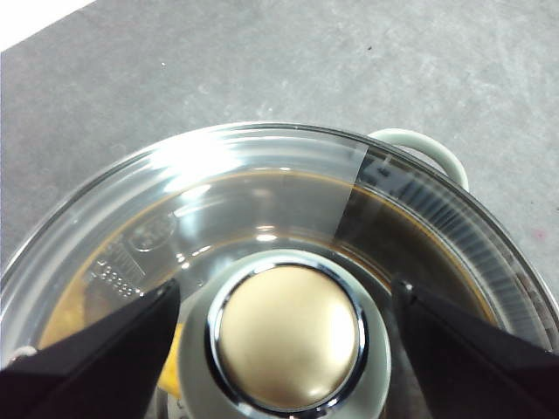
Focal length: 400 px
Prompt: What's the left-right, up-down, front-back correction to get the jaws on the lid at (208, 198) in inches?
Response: 1.7 left, 0.1 up, 3.5 forward

